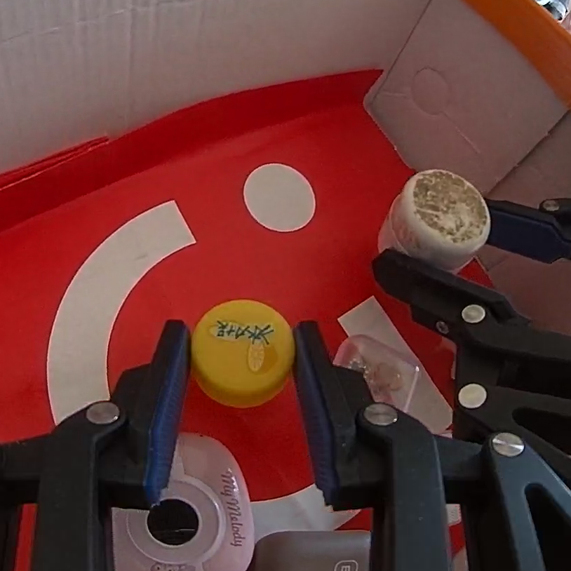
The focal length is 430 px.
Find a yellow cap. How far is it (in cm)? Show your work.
Location: (241, 347)
Edges: (243, 299), (243, 407)
Apparent size = 407 - 299 = 108 px
Physical size ≈ 3.1 cm
Depth = focal length * physical size / apparent size = 430 * 3.1 / 108 = 12.3 cm
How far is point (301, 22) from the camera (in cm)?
15.1
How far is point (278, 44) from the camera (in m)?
0.155
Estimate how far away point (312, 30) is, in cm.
15.8
